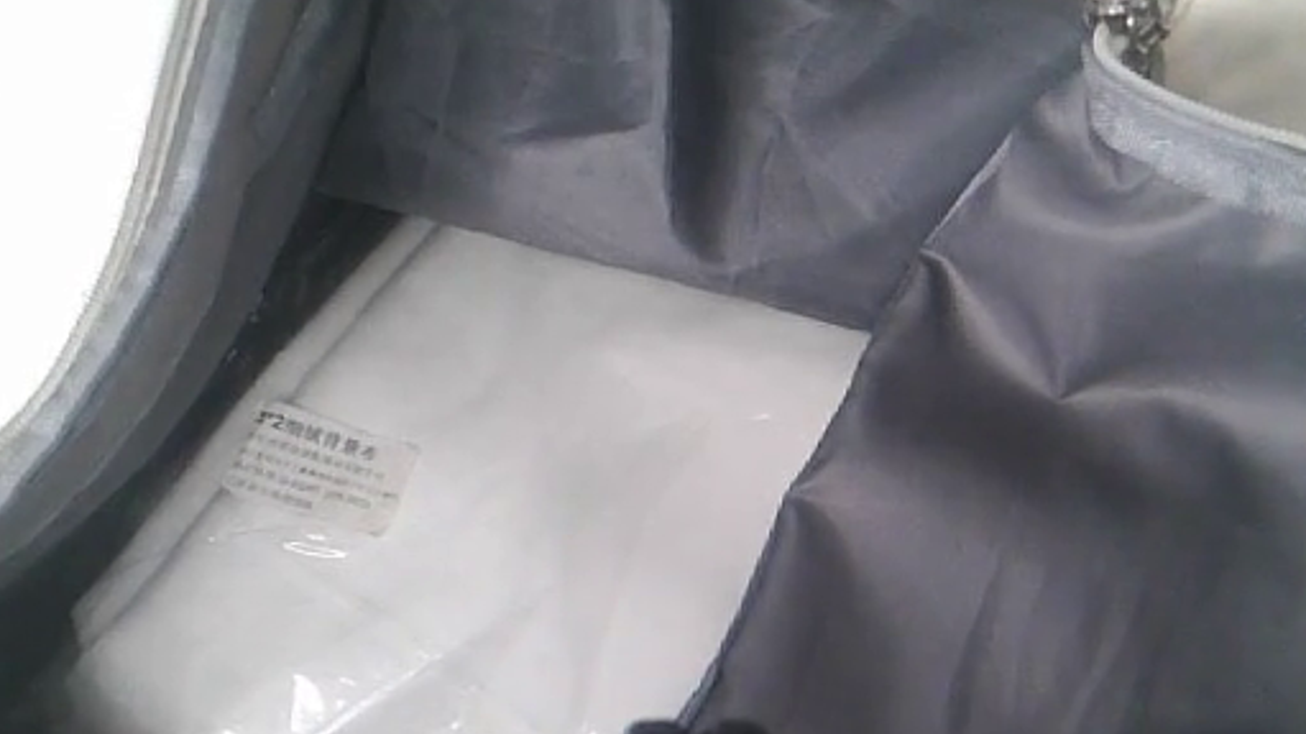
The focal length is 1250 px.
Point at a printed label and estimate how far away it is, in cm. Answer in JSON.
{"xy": [307, 464], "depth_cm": 36.8}
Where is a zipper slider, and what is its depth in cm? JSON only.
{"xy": [1130, 11], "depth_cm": 26.0}
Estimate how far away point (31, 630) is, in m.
0.361
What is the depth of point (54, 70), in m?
0.589
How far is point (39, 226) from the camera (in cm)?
54.1
